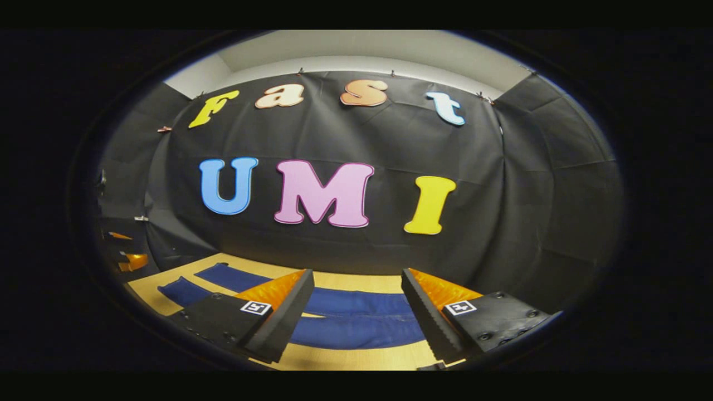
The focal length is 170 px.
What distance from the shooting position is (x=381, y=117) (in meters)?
0.473

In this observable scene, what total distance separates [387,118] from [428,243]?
0.536 meters

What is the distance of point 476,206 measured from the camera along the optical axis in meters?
0.541

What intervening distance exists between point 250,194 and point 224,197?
15.1 cm

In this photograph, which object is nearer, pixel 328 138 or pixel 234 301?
pixel 234 301

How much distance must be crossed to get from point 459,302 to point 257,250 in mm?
743

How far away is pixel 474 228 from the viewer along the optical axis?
0.564 m

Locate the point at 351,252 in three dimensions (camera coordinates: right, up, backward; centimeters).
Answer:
(-2.1, -16.1, -60.9)

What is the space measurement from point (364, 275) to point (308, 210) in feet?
1.260

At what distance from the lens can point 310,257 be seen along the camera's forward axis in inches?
24.37

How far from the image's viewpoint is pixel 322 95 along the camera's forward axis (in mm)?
462

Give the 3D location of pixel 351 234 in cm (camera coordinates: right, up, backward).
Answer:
(-1.8, -8.0, -58.6)

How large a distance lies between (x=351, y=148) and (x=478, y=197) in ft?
1.727

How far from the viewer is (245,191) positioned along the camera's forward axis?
1.756 feet

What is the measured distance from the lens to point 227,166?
486mm

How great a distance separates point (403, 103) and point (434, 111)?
0.124m

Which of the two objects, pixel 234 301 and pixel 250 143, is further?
pixel 250 143

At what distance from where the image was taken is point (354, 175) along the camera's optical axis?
0.524m

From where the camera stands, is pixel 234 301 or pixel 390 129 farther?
pixel 390 129

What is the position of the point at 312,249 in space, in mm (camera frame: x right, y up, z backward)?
(-168, -153, -608)

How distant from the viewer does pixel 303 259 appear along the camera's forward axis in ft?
2.044
